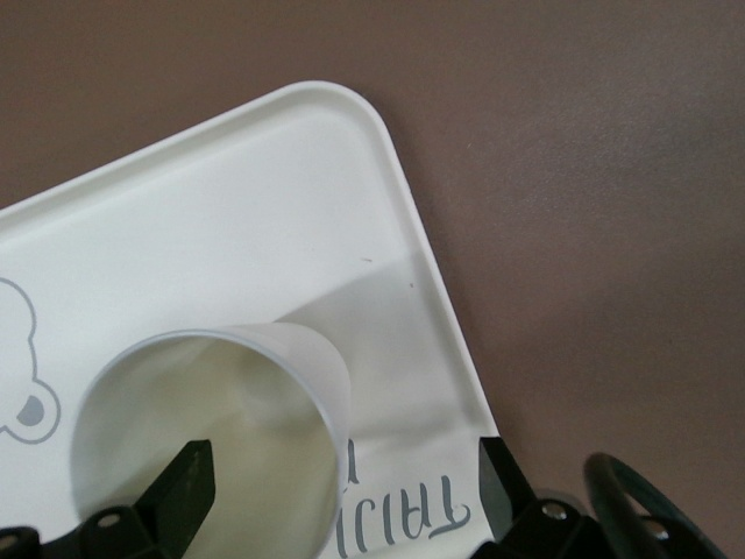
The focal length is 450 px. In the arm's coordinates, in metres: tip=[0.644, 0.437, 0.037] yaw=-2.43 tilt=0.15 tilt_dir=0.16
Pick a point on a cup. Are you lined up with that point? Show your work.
Cup: pixel (221, 431)
Going straight down, the gripper lands at: (347, 441)
Offset right in the picture ≈ -0.056 m
Offset up in the picture ≈ -0.003 m
Picture right, in the arm's axes = (cos(yaw), sin(yaw)) = (cos(-2.43), sin(-2.43)) = (-0.757, -0.653)
Picture up, in the arm's axes = (-sin(yaw), cos(yaw)) = (0.653, -0.757)
Move = offset right * picture right + offset up * picture up = -0.056 * (-0.757, -0.653) + (-0.003) * (0.653, -0.757) = (0.040, 0.039) m
Goal = tip + move = (0.644, 0.437) + (0.040, 0.039) = (0.684, 0.476) m
Length of the move = sqrt(0.040^2 + 0.039^2) = 0.056 m
Lined up (within 0.02 m)? 0.056 >= 0.02, so no
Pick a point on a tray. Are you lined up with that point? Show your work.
Tray: pixel (233, 221)
Going straight down, the gripper lands at: (347, 441)
Offset right in the picture ≈ -0.055 m
Offset up in the picture ≈ 0.086 m
Picture right, in the arm's axes = (cos(yaw), sin(yaw)) = (cos(-2.43), sin(-2.43)) = (-0.757, -0.653)
Picture up, in the arm's axes = (-sin(yaw), cos(yaw)) = (0.653, -0.757)
Move = offset right * picture right + offset up * picture up = -0.055 * (-0.757, -0.653) + 0.086 * (0.653, -0.757) = (0.098, -0.029) m
Goal = tip + move = (0.644, 0.437) + (0.098, -0.029) = (0.742, 0.408) m
Length of the move = sqrt(0.098^2 + (-0.029)^2) = 0.102 m
Lined up (within 0.02 m)? 0.102 >= 0.02, so no
